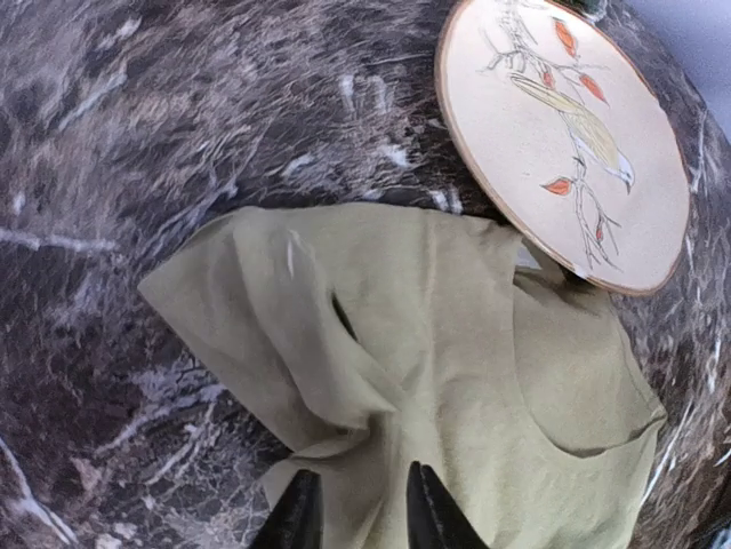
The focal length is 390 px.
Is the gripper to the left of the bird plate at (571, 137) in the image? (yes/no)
Yes.
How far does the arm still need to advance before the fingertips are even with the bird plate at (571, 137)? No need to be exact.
It's 15 cm.
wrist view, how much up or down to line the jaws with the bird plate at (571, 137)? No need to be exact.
Shift 8 cm up to line up.
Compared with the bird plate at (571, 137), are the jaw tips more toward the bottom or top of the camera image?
The jaw tips are nearer the bottom of the camera image than the bird plate at (571, 137).
